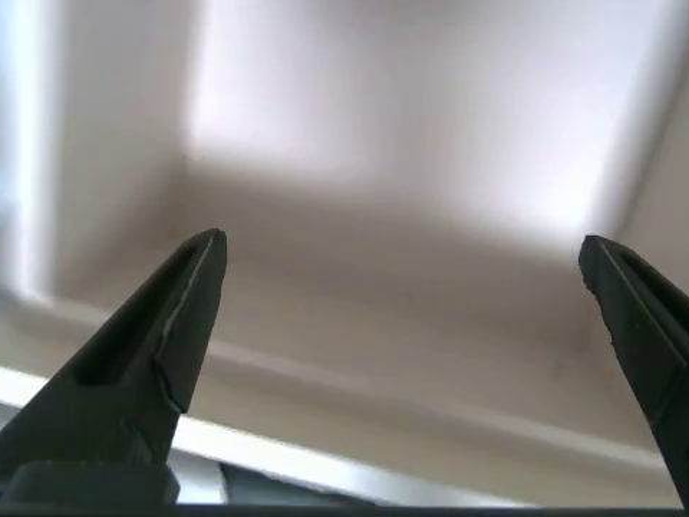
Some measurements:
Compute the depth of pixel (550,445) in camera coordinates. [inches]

Approximately 9.0 in.

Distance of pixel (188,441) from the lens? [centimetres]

Close to 21.2 cm.

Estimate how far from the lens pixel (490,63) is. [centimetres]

Estimated at 31.8 cm.

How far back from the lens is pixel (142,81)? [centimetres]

That's 29.2 cm.

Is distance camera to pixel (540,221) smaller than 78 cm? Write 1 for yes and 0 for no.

1

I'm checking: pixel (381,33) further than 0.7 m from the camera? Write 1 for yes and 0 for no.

0

